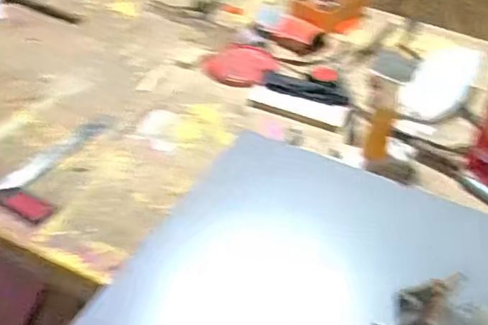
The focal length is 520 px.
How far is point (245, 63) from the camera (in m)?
1.30
